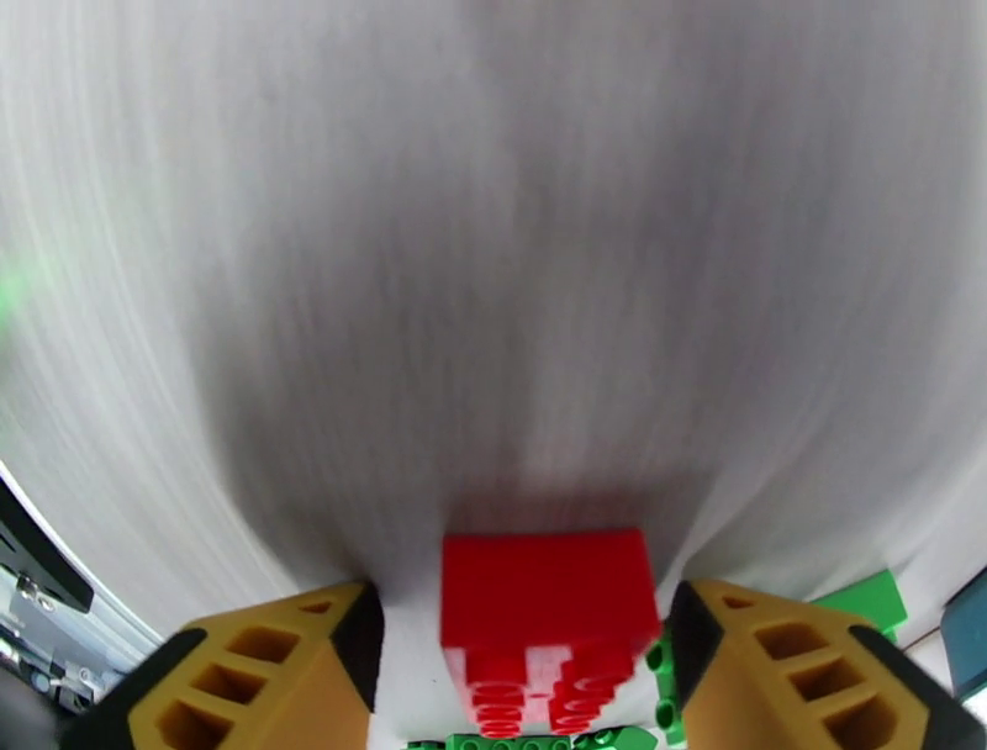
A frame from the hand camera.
Input: The red lego brick at <545, 591> within 1 centimetre of the fingers' ends? Answer in JSON.
Output: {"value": false}
